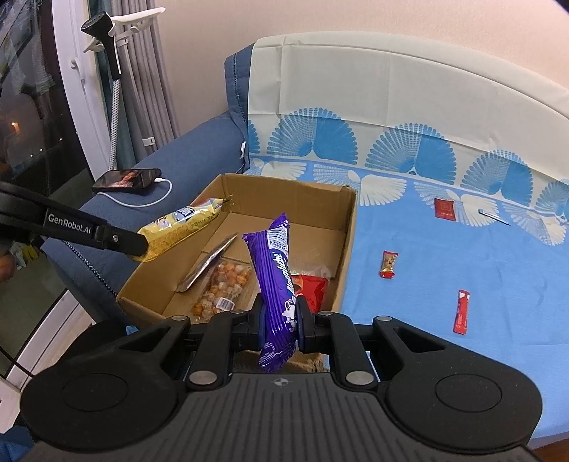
Operator: The red stick sachet seen at (461,312) — depth, in metres? Round it. Answer in JSON.
Robot: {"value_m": 0.39}
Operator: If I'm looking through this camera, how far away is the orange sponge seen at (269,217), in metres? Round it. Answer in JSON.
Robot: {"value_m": null}
Operator: What depth would a depth sensor at the camera report for the purple wafer pack, in metres? Round it. Answer in JSON.
Robot: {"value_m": 0.13}
